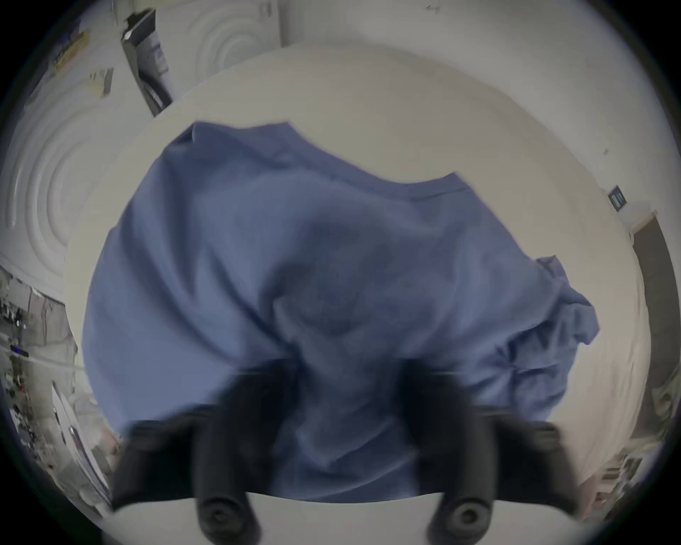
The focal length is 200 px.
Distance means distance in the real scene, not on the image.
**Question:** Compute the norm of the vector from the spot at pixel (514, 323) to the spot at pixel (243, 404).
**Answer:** 0.219 metres

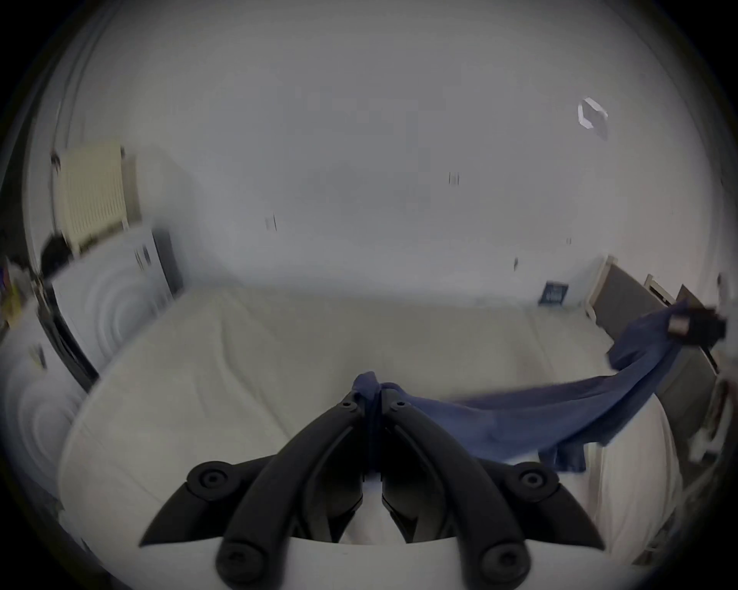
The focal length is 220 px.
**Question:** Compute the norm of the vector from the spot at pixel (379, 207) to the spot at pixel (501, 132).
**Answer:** 0.518 metres

